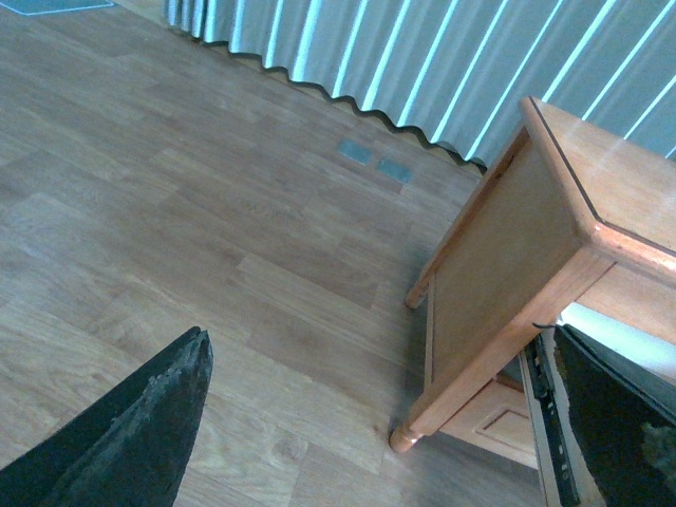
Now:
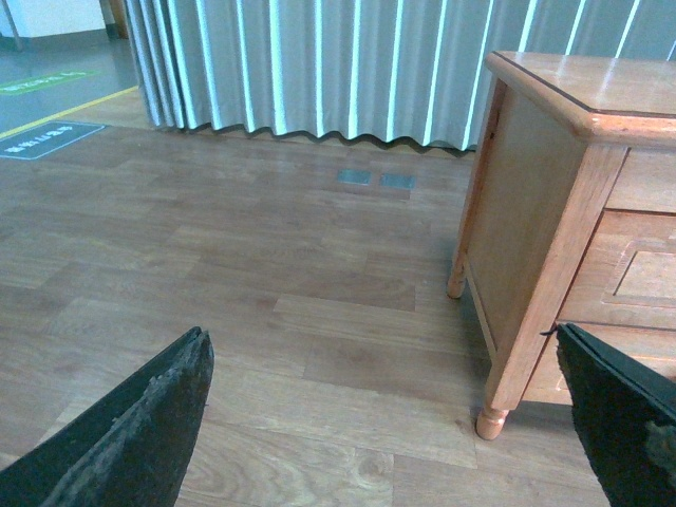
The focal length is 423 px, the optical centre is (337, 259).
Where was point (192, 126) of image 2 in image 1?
[208, 39]
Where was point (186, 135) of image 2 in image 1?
[198, 47]
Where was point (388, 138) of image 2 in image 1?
[399, 123]
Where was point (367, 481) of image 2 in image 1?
[277, 460]
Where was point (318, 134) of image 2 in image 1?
[333, 94]
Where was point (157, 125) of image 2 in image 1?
[171, 24]
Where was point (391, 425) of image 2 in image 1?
[315, 413]
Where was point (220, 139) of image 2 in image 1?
[232, 64]
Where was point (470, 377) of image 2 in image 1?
[400, 389]
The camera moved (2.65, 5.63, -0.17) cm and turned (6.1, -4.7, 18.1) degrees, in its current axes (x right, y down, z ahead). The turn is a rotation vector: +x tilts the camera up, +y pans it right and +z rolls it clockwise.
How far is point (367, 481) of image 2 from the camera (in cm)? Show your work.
In image 1: (277, 460)
Lens distortion: small
With the camera's turn undone = (277, 460) rotated by (-6.1, 4.7, -18.1) degrees = (385, 521)
Parallax in y = 521 - 481 = 40 px
Pixels from centre = 521 - 259 = 262 px
Depth = (focal length * move down - pixels from centre * move ahead) / parallax = (423 * 5.63 - 262 * (-0.17)) / 40 = (2381.49 - (-44.54)) / 40 = 2426.03 / 40 = 60.7 cm
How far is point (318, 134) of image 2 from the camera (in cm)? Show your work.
In image 1: (333, 94)
Lens distortion: small
With the camera's turn undone = (333, 94) rotated by (-6.1, 4.7, -18.1) degrees = (324, 147)
Parallax in y = 147 - 134 = 13 px
Pixels from centre = 147 - 259 = -112 px
Depth = (focal length * move down - pixels from centre * move ahead) / parallax = (423 * 5.63 - (-112) * (-0.17)) / 13 = (2381.49 - 19.04) / 13 = 2362.45 / 13 = 181.7 cm
